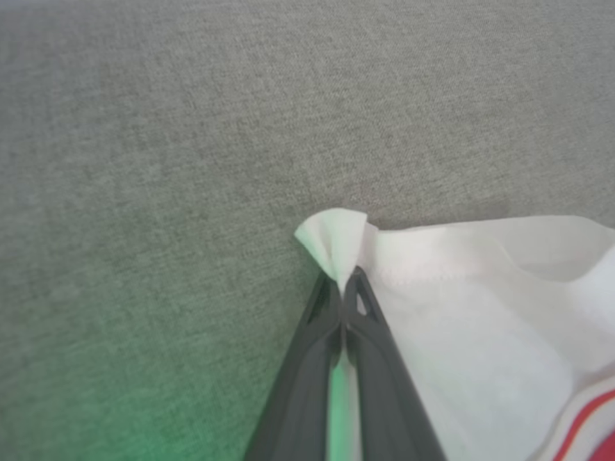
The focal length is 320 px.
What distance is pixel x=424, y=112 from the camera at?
Roughly 11.1 cm
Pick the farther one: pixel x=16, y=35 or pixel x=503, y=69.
Pixel x=503, y=69
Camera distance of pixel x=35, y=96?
Roughly 9.6 cm
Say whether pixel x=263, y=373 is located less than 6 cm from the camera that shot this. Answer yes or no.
No
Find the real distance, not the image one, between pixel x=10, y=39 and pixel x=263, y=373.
Roughly 12.6 cm
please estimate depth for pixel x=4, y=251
Roughly 8.9 cm
